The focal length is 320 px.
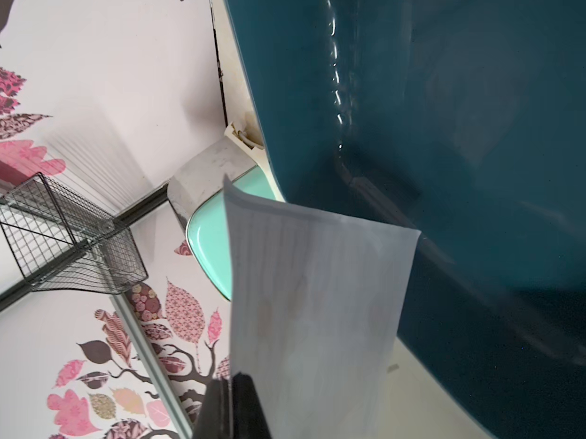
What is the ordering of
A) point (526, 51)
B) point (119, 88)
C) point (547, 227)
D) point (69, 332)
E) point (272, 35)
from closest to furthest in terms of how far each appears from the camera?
point (526, 51)
point (547, 227)
point (272, 35)
point (119, 88)
point (69, 332)

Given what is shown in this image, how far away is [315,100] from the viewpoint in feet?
0.904

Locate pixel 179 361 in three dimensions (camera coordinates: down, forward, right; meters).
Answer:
(0.335, 0.762, -0.289)

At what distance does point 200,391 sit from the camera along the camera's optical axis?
753 millimetres

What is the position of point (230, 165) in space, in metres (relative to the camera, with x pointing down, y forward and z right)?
(-0.083, 0.507, -0.105)

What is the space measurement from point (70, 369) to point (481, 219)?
0.899 metres

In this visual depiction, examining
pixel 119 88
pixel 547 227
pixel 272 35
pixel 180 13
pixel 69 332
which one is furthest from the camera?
pixel 69 332

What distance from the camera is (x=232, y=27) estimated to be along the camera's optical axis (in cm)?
20.5

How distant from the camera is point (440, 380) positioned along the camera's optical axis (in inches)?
9.37

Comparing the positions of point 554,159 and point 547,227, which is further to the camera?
point 547,227

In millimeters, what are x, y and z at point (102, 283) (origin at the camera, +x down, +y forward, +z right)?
(154, 730, -487)

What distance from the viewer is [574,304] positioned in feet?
0.667

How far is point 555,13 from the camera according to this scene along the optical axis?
0.453 ft

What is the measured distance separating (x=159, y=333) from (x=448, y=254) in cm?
72.5

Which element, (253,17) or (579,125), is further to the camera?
(253,17)

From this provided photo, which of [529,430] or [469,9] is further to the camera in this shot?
[529,430]

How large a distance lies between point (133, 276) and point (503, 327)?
770 millimetres

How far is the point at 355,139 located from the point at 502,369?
18.3 centimetres

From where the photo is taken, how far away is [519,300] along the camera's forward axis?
235 mm

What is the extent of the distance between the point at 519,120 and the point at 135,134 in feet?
1.927

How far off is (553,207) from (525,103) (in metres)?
0.051

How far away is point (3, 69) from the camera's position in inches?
12.78

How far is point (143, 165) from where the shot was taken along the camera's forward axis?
66.8 cm
